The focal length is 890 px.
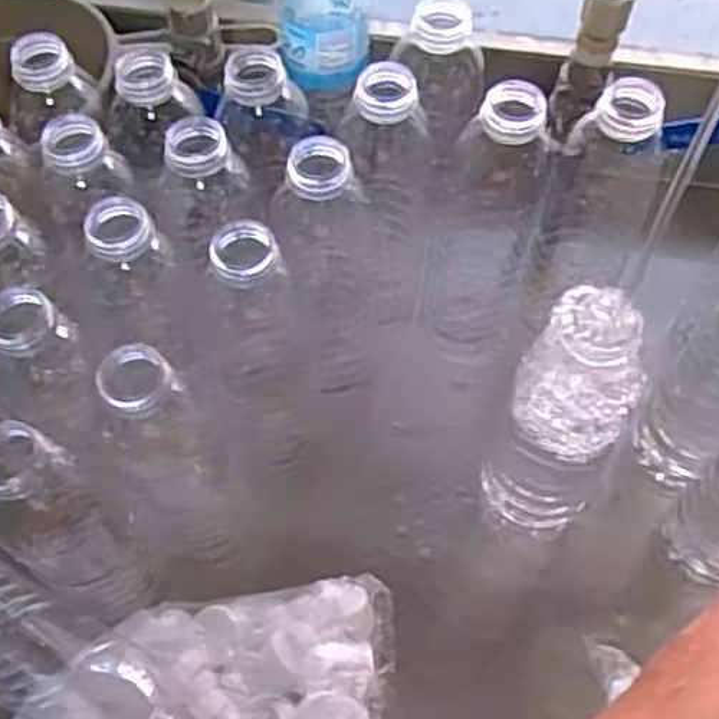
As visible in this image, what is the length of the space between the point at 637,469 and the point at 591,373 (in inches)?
7.74

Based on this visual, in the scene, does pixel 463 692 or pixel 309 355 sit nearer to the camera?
pixel 463 692

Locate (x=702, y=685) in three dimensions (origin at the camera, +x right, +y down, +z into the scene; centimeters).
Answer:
(12.9, 12.3, 33.9)

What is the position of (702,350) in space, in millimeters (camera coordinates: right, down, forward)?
(218, -5, 581)

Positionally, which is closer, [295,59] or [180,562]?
[180,562]

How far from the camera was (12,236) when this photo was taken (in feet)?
1.440

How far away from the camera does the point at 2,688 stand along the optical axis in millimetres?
476

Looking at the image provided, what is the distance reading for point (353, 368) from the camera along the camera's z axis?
1.941 feet

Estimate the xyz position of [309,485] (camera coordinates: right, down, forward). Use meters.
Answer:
(-0.034, 0.084, 0.590)

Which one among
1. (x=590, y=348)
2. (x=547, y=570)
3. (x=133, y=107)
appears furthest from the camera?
(x=547, y=570)

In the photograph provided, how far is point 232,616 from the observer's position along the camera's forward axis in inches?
19.74

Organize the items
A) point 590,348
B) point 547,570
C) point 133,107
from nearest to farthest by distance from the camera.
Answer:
point 590,348 → point 133,107 → point 547,570

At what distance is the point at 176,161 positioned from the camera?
17.84 inches

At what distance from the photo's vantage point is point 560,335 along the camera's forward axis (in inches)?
15.63

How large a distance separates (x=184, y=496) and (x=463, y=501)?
7.03 inches

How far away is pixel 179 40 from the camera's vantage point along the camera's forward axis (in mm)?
571

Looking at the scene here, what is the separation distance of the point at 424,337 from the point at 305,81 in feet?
0.630

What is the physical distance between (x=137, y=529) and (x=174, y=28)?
0.320 m

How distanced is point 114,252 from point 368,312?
0.243 meters

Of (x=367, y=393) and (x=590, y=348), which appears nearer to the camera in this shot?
(x=590, y=348)

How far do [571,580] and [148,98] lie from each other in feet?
1.228

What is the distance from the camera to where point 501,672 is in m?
0.513

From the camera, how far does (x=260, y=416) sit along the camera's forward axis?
0.558 meters
